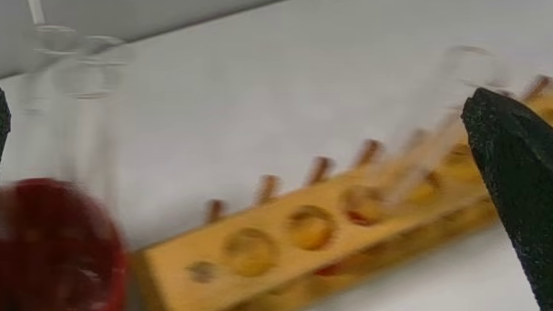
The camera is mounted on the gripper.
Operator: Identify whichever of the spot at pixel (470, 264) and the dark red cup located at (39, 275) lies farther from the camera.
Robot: spot at pixel (470, 264)
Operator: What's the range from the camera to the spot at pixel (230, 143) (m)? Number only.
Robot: 0.394
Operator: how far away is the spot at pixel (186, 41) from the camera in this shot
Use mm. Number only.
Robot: 433
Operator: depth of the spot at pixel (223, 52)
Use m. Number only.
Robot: 0.433
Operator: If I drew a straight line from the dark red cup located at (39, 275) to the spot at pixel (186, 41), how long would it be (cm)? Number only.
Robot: 21.4
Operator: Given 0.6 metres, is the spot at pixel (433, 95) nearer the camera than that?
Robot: yes
